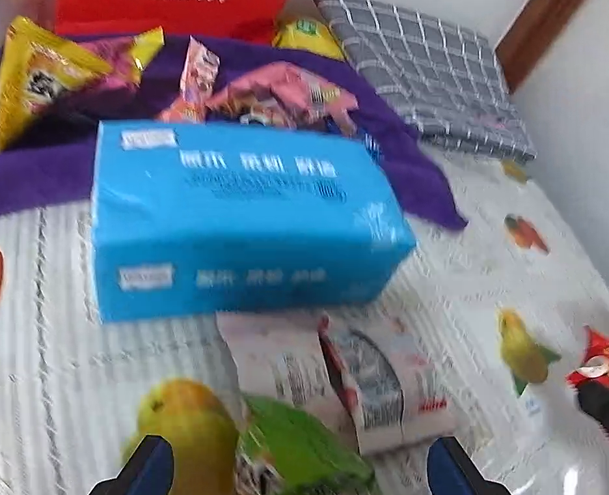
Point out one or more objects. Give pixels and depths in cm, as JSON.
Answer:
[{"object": "white wrapped snack", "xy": [360, 386], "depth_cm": 17.1}, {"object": "yellow packet", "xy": [41, 73], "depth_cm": 18.2}, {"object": "green snack packet", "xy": [301, 490], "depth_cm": 10.3}, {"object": "blue tissue pack", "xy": [236, 223], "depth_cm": 16.2}]

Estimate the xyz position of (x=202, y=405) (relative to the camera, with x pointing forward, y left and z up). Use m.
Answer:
(0.161, 0.045, -0.068)

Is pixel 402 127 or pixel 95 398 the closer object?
pixel 95 398

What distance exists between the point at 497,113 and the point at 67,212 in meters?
0.582

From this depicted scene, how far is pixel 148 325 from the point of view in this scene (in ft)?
0.587

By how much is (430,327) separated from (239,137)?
161mm

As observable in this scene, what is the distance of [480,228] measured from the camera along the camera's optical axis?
352mm

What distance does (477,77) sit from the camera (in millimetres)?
553

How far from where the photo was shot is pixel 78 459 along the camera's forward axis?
0.126 m

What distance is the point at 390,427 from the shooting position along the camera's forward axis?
0.165 m

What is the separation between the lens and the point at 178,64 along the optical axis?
1.155 feet

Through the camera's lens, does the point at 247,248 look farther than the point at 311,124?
No

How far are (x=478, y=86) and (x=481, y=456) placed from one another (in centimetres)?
54.3

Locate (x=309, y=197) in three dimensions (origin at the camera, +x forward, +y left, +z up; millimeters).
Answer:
(186, -2, 23)

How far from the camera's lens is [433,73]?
1.619ft

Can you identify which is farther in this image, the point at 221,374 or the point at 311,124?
the point at 311,124

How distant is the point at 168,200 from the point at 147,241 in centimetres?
2.0

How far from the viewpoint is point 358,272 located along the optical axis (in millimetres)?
205
